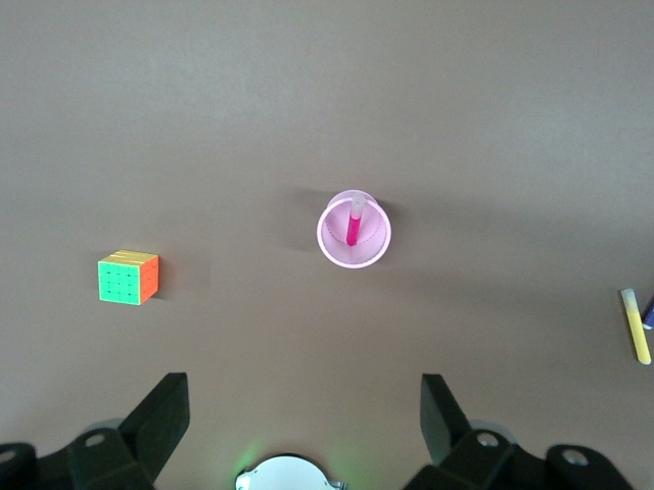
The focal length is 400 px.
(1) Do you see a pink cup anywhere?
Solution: Yes
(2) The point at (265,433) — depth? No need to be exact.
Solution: That's 27 in.
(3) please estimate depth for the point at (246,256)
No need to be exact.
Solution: Its depth is about 24 in.
